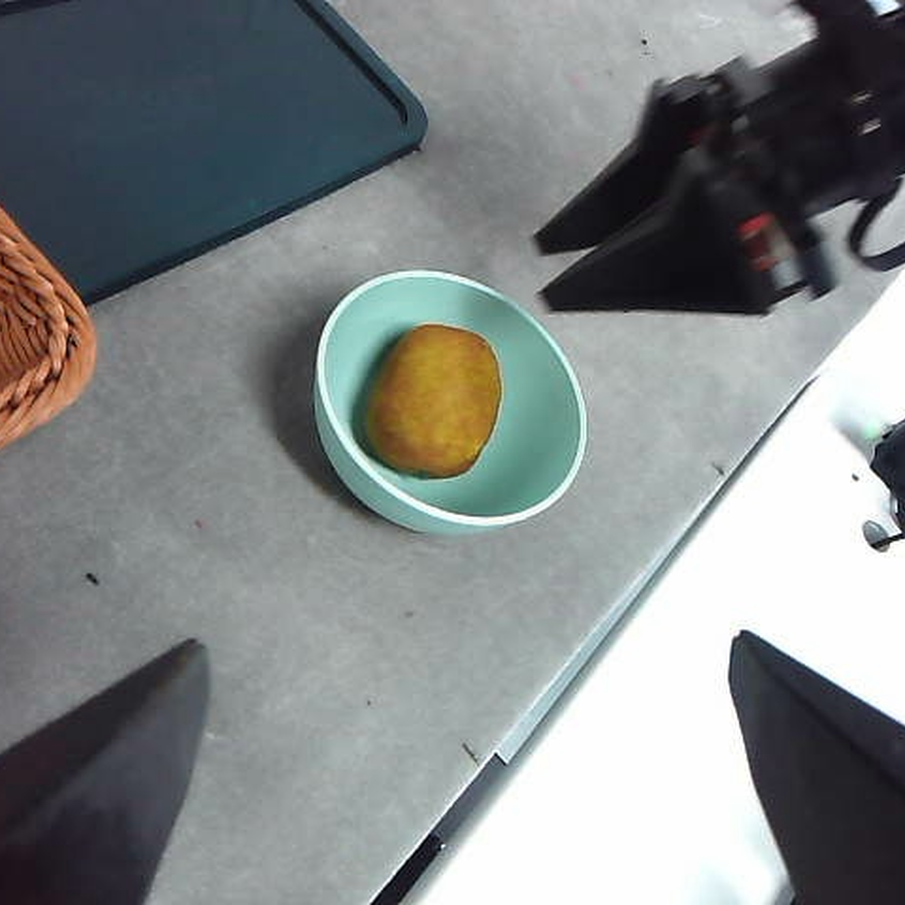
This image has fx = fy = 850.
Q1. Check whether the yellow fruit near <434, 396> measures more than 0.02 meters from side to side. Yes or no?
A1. yes

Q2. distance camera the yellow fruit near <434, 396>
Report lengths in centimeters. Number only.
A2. 36.2

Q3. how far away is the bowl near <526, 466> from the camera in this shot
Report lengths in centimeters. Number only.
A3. 38.4

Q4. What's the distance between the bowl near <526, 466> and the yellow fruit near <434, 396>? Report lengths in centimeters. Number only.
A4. 5.5

